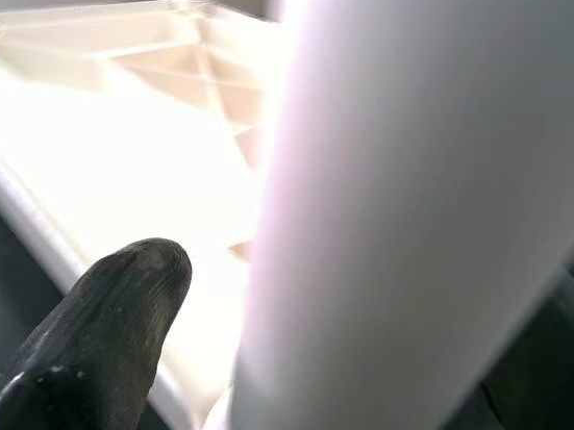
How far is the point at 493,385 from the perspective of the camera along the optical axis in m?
0.072

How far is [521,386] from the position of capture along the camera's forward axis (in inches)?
2.75

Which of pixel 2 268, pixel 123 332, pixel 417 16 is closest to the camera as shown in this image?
pixel 417 16

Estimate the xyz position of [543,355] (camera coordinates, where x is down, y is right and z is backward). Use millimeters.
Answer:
(22, 40, -68)

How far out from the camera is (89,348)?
5.9 cm

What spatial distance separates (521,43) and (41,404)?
70 millimetres

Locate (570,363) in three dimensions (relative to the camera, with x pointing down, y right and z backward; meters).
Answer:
(0.022, 0.042, -0.065)

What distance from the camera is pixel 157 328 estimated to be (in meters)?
0.076

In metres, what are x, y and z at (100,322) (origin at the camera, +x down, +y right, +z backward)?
(0.016, -0.028, -0.062)

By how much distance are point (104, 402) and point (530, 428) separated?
65mm

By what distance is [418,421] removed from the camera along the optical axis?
0.229 ft

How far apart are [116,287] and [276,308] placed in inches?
1.06

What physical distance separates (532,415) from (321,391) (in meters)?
0.034

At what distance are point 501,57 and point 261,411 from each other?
0.063m

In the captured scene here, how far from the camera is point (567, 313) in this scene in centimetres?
6.6

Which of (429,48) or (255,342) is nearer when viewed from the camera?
(429,48)

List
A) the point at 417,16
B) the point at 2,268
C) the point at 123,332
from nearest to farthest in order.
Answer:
1. the point at 417,16
2. the point at 123,332
3. the point at 2,268

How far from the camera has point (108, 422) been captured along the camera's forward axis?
0.201 feet

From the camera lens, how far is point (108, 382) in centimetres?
6.1

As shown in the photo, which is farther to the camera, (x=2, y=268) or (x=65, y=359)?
(x=2, y=268)

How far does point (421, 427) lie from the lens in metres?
0.071
